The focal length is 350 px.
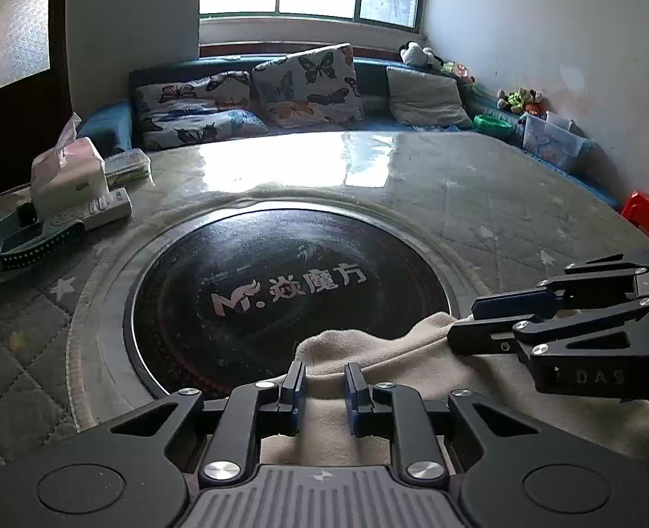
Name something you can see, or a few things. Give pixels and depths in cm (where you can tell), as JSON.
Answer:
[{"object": "white remote", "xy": [96, 206], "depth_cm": 29.2}, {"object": "cream garment", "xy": [392, 354], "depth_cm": 18.6}, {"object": "teal holder", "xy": [17, 246]}, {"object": "tissue box", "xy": [66, 176], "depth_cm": 28.0}, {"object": "table", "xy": [486, 199], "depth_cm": 40.2}]

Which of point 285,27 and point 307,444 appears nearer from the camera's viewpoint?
point 307,444

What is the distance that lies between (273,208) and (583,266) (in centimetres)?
27.2

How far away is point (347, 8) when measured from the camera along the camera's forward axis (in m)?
2.435

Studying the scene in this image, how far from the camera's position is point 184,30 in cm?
154.3

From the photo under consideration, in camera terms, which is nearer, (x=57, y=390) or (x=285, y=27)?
(x=57, y=390)

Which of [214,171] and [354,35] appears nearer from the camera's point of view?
[214,171]

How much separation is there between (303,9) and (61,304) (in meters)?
2.995

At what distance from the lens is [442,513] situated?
0.044 m

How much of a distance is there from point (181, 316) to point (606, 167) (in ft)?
7.859

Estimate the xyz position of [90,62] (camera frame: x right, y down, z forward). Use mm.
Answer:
(-1276, -1137, 1366)

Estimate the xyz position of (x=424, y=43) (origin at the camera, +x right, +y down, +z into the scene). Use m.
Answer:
(0.941, -2.108, 2.748)

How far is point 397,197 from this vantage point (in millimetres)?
377

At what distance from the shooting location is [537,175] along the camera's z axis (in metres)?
0.533

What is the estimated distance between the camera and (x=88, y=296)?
219 millimetres

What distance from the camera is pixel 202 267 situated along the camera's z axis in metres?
0.260

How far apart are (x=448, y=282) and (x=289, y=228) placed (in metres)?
0.145

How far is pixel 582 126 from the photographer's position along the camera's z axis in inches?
66.01
